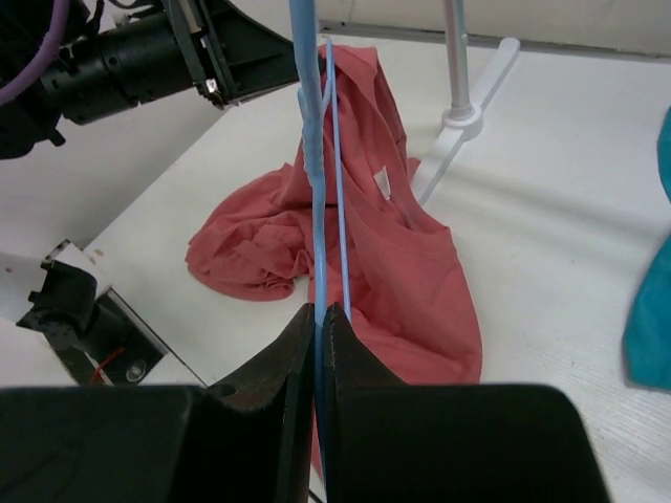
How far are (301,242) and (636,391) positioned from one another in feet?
1.26

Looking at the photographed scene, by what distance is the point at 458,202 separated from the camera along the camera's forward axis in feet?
1.78

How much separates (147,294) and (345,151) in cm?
44.0

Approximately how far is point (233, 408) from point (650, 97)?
686 mm

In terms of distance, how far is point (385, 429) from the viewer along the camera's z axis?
0.03m

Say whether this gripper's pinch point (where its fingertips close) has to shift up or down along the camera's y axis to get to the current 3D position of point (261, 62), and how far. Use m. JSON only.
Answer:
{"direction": "up", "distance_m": 0.172}

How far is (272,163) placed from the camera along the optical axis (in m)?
0.73

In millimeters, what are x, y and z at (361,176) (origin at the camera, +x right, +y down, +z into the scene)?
(22, -71, 380)

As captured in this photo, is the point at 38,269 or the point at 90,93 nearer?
the point at 90,93

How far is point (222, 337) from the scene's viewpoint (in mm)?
550

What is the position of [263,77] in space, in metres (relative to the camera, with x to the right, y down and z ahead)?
(-0.059, -0.142, 0.331)

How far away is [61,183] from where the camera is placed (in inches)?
30.26

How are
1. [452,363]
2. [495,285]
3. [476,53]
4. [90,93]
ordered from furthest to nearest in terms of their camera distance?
[476,53]
[495,285]
[452,363]
[90,93]

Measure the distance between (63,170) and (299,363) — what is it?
2.812 ft

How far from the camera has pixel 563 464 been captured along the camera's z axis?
30 mm

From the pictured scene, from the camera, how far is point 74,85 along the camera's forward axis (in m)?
0.30

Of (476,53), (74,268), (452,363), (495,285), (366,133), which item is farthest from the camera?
(476,53)

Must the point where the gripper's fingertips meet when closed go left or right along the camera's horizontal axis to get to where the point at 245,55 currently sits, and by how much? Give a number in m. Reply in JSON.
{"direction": "left", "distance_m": 0.067}

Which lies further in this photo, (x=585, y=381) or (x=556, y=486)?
(x=585, y=381)

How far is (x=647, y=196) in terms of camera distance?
18.19 inches

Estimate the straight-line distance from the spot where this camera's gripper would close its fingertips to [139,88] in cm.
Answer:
26.5

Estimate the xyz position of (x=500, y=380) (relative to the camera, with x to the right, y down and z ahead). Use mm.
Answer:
(160, 124, 405)

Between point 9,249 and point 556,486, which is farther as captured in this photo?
point 9,249

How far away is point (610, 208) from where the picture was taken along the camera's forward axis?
0.47 m

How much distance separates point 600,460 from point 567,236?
0.765 feet

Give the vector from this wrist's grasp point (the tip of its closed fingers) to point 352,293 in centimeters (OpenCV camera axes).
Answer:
(2.3, 2.7, 33.6)

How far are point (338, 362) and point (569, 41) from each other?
0.77m
